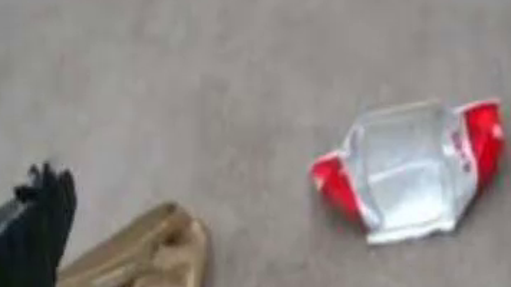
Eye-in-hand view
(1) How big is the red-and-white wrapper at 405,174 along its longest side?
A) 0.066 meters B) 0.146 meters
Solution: B)
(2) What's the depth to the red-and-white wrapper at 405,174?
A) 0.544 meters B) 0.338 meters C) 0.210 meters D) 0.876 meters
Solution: A)
